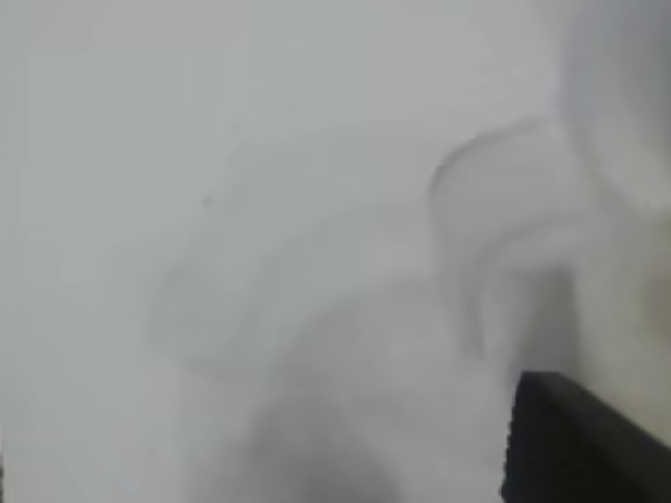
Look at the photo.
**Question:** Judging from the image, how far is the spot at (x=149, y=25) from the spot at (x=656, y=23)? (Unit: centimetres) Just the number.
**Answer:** 14.7

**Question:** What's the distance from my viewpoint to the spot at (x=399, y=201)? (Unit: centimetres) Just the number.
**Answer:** 21.8

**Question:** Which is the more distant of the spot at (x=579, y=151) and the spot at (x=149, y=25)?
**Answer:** spot at (x=149, y=25)

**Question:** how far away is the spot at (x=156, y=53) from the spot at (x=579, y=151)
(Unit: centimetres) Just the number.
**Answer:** 12.9

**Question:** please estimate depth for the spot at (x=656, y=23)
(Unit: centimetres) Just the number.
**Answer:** 23.5

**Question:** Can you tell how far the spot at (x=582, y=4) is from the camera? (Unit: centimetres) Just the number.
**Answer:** 24.5

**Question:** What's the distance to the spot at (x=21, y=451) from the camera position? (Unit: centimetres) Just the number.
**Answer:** 19.5

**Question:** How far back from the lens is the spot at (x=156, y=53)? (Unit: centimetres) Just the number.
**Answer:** 27.1

